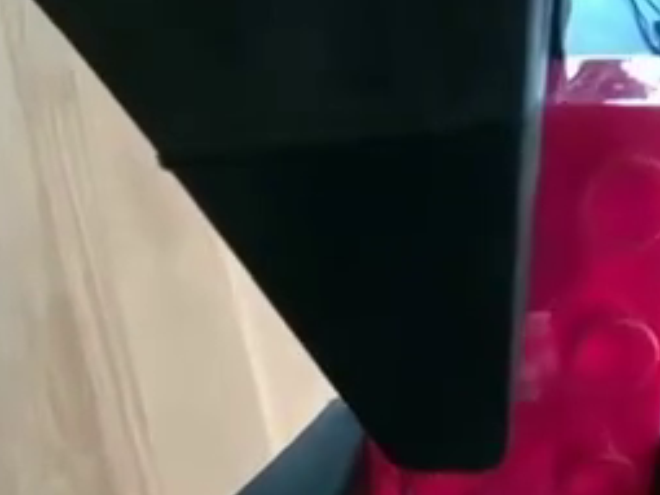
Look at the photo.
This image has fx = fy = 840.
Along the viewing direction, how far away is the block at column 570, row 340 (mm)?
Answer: 80 mm
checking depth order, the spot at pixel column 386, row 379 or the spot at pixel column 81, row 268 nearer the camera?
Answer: the spot at pixel column 386, row 379
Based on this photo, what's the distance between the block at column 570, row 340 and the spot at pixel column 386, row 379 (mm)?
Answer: 20 mm
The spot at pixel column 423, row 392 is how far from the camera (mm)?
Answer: 74 mm
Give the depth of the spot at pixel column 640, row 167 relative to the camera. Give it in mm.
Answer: 74 mm
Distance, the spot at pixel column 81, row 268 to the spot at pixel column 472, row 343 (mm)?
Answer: 249 mm
